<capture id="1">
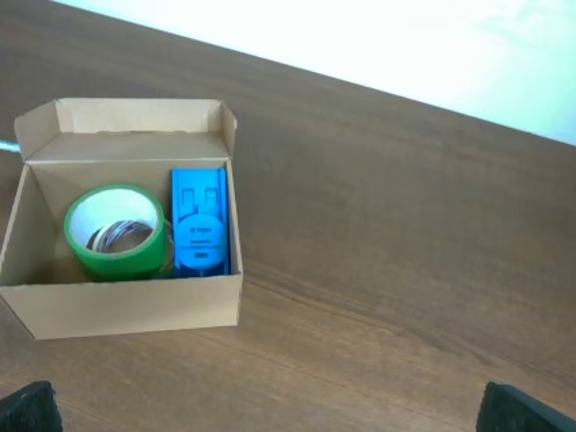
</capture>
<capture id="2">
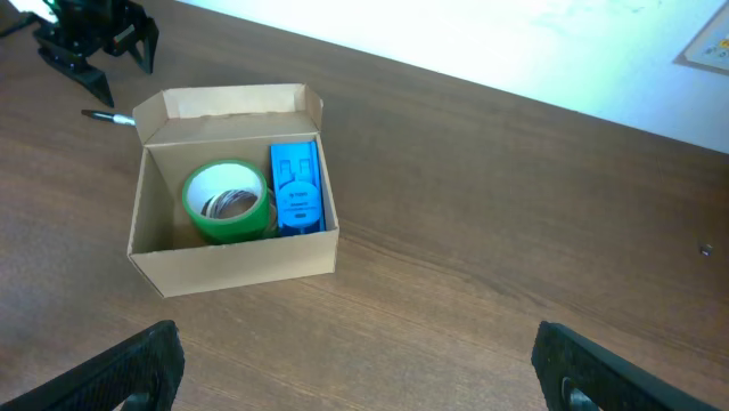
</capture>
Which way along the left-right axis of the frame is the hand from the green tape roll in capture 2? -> right
